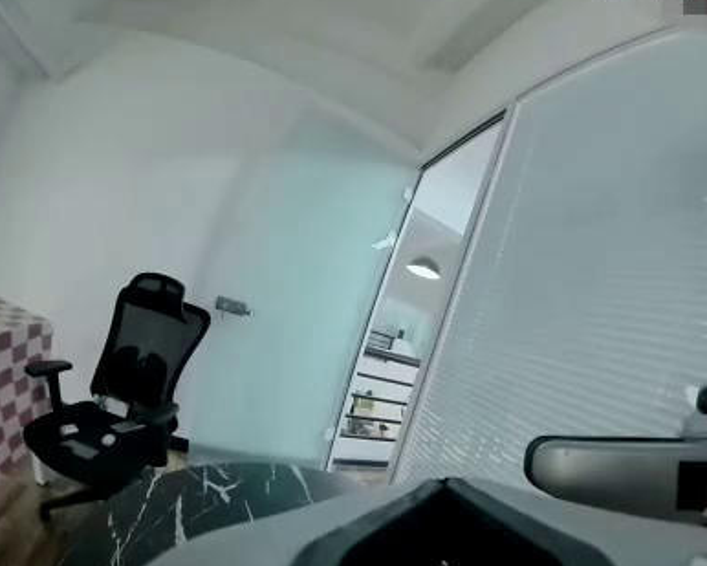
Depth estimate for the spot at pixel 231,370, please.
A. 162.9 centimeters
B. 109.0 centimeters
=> A.
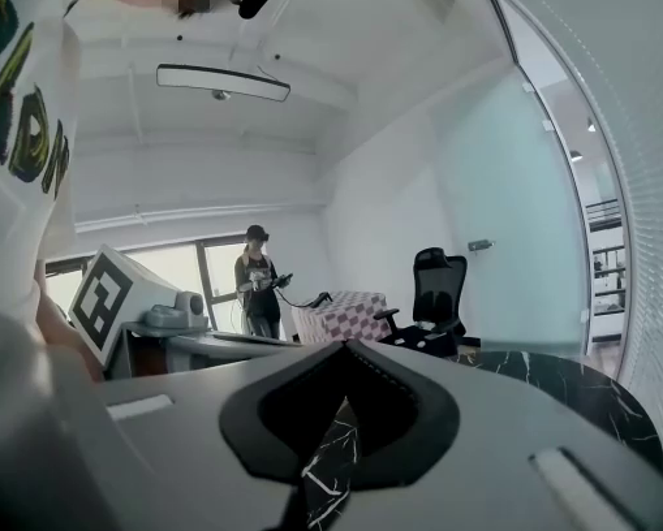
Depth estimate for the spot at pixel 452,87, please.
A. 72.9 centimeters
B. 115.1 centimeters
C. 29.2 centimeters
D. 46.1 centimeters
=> B.
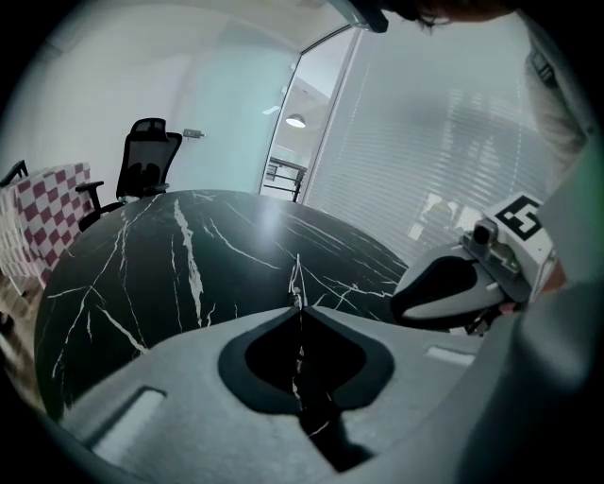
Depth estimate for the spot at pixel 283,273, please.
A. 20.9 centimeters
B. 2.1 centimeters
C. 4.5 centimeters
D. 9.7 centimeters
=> A.
